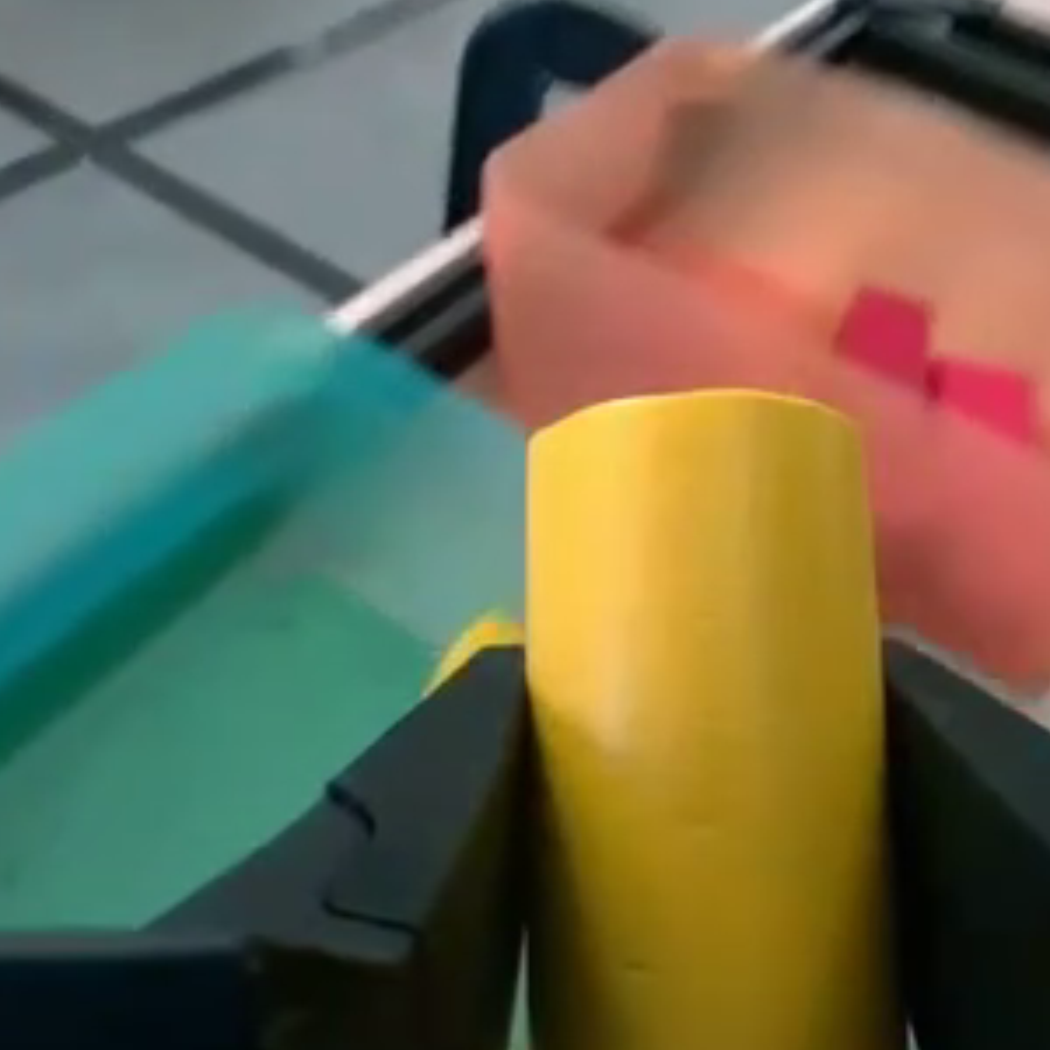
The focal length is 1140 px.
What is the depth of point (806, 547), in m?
0.088
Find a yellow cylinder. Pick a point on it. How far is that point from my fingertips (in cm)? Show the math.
Where the fingertips would meet: pixel (694, 705), depth ≈ 11.0 cm
Yellow cylinder: pixel (708, 953), depth ≈ 8.0 cm
Ahead = object depth - fingertip depth = 8.0 - 11.0 = -3.0 cm
Right of the fingertips ≈ -0.2 cm
Down from the fingertips ≈ 1.3 cm
Total distance = sqrt(ahead^2 + right^2 + down^2) = sqrt((-3.0)^2 + (-0.2)^2 + 1.3^2) = 3.3 cm
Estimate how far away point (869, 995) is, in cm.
8.3
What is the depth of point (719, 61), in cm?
34.3
